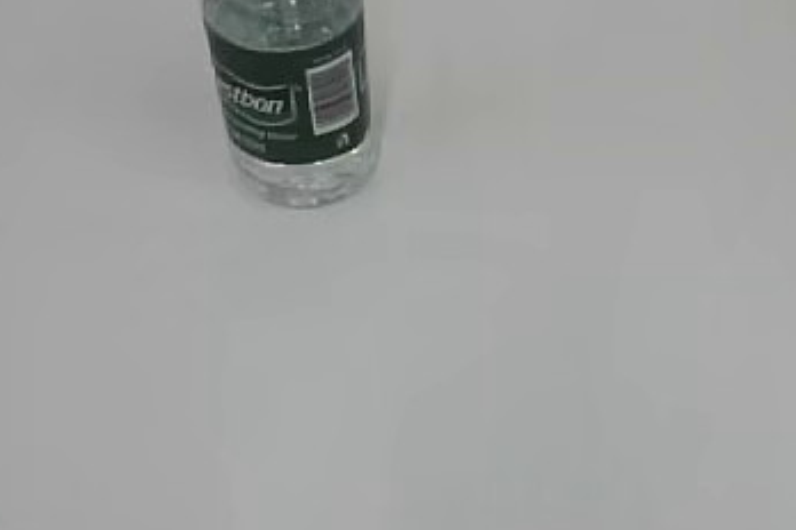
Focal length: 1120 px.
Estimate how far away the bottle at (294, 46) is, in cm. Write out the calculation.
Real size ≈ 5.6 cm
Opposite edges: (212, 57), (364, 38)
Size in pixels = √((364 − 212)² + (57 − 38)²) = 153 px
Depth = focal length × real size ÷ size in pixels = 1120 × 5.6 ÷ 153 = 41.0 cm
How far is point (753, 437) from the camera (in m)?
0.412
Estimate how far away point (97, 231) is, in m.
0.452
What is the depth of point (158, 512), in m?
0.377
